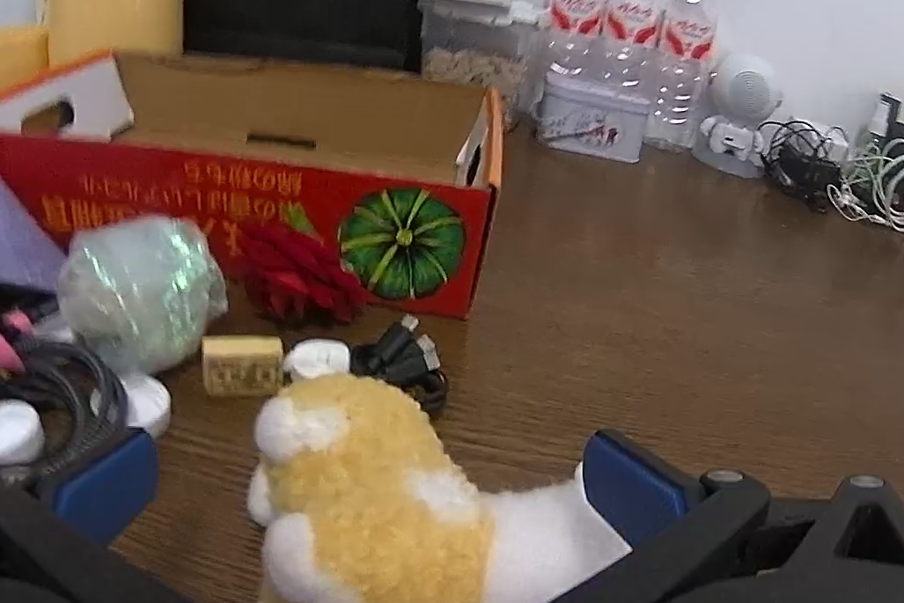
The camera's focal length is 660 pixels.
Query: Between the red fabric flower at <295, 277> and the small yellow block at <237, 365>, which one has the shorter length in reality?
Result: The small yellow block
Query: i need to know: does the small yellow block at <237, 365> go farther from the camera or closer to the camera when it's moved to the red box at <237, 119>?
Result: Farther
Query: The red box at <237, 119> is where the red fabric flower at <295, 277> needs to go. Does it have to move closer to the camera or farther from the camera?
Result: Farther
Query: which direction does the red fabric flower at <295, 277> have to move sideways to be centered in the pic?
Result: Right
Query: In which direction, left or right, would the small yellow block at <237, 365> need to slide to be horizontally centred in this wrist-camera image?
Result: Right
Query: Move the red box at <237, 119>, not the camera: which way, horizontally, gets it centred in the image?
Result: Right
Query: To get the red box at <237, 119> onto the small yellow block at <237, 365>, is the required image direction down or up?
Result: Down
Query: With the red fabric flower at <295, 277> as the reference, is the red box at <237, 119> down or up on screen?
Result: Up
